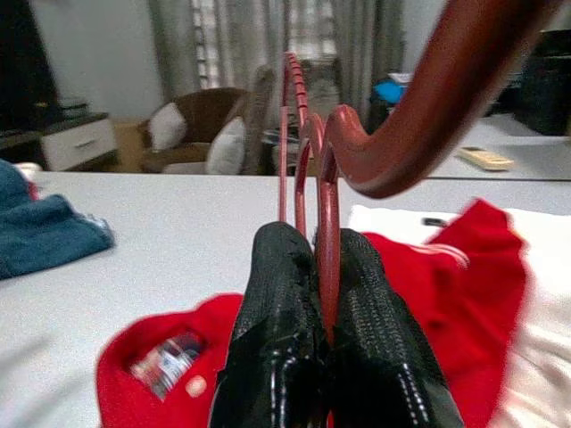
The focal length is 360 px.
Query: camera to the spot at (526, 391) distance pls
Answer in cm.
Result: Estimated at 20 cm.
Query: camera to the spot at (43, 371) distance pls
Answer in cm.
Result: Estimated at 29 cm.
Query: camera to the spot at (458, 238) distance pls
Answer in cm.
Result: Estimated at 27 cm.
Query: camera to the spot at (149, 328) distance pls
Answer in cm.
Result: Estimated at 26 cm.
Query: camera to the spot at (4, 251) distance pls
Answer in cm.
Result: Estimated at 41 cm.
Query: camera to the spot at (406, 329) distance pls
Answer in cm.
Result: Estimated at 6 cm.
